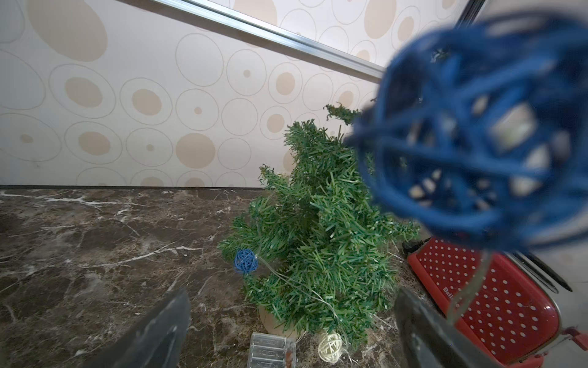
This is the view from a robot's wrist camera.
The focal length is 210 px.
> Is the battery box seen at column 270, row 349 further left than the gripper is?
Yes
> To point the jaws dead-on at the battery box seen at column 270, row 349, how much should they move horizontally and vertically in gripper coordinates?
1.4 in left, 11.9 in down
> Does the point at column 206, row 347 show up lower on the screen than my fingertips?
Yes
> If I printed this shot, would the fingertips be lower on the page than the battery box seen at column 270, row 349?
No
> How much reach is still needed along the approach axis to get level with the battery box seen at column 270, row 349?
Roughly 5.1 in
